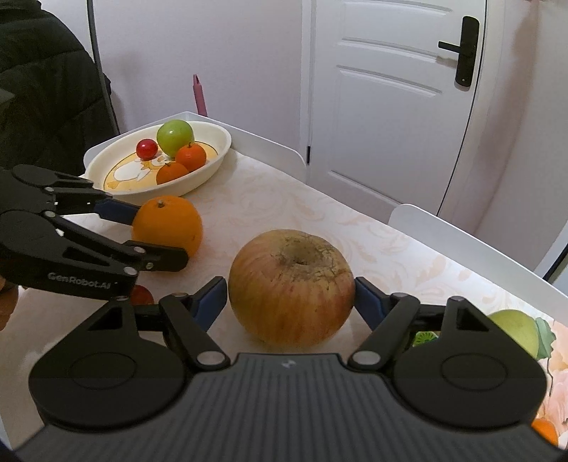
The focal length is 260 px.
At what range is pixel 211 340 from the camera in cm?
6.6

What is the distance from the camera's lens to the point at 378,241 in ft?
0.755

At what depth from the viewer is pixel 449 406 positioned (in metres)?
0.036

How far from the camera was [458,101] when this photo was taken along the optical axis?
2.524ft

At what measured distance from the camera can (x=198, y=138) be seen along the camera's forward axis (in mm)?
379

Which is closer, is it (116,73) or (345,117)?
(116,73)

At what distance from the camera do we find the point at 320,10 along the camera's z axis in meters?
0.939

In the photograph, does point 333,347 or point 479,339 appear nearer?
point 479,339

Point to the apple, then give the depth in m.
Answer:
(291, 286), 0.109 m

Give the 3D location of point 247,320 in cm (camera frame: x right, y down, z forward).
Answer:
(-1.8, 4.6, 11.5)

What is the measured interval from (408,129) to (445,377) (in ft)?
3.706

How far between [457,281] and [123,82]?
0.944 metres

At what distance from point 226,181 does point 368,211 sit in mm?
1168

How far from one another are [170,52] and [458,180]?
3.910ft

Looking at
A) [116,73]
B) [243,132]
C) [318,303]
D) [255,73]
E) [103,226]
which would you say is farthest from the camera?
[255,73]

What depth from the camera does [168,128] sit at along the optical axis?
31.4 centimetres

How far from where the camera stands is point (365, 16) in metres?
0.828

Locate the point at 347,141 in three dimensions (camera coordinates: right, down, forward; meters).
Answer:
(0.298, -0.382, 1.238)
